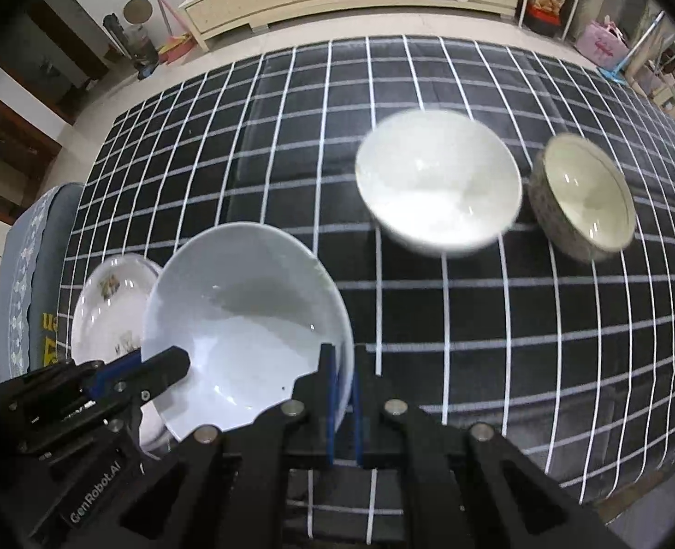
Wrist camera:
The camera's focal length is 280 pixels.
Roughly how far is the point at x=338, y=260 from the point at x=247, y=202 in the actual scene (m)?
0.111 m

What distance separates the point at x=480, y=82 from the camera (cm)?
24.8 cm

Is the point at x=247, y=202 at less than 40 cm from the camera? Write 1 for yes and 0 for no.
1

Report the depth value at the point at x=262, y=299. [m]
0.155 m

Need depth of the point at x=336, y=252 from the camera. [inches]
9.1 in

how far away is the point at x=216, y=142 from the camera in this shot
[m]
0.290 m

